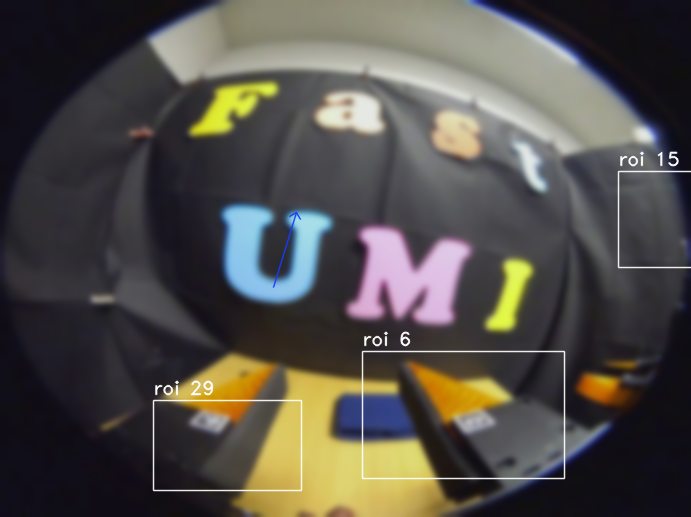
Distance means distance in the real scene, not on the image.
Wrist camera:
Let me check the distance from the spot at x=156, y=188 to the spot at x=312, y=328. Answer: 78.9 centimetres.
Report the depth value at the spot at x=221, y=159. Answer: 59.1 centimetres.
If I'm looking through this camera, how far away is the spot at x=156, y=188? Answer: 58.7 centimetres.
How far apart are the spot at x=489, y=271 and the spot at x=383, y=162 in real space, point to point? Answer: 50.0 centimetres.
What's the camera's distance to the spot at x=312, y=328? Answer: 64.3 centimetres.
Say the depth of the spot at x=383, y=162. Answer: 61.7 centimetres.
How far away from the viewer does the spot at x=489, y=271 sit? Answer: 62.4 centimetres.
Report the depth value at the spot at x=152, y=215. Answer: 58.5 centimetres.
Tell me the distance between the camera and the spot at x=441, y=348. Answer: 64.6 centimetres.
